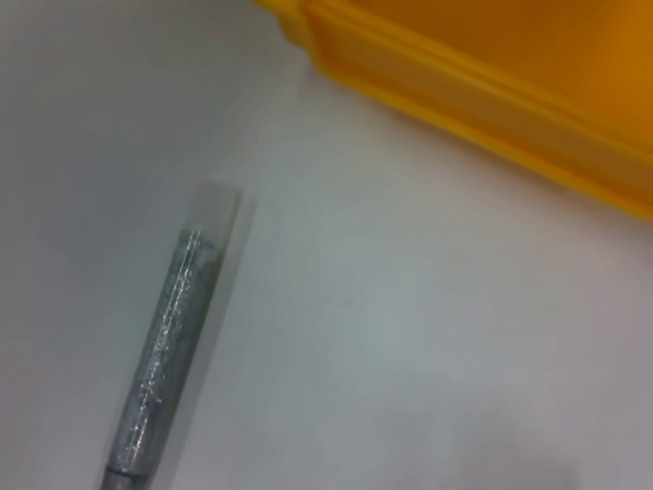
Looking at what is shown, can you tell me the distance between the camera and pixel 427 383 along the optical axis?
0.199m

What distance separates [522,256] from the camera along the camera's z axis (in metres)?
0.202

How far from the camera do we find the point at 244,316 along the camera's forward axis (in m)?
0.209

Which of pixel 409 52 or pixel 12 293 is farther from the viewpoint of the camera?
pixel 12 293

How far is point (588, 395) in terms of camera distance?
0.194 metres

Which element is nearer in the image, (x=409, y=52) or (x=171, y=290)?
(x=409, y=52)

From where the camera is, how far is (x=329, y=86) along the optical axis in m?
0.218

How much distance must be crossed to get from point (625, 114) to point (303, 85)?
0.108 meters

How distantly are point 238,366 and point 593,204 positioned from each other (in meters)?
0.128

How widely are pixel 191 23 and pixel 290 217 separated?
0.082m

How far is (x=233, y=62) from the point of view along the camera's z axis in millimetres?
223

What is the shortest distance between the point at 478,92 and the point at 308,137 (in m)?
0.076

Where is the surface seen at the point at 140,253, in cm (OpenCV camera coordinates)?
(-6.7, 0.2, 21.6)

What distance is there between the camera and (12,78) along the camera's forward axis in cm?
23.1

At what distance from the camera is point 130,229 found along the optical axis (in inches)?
8.56

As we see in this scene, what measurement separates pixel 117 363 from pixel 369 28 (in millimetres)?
137

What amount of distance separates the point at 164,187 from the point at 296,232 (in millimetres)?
50

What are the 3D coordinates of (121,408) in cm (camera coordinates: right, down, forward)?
(-7.0, 5.4, 20.8)

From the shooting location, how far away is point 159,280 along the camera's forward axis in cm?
21.3

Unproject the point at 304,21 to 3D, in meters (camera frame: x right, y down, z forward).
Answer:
(-0.007, -0.058, 0.160)
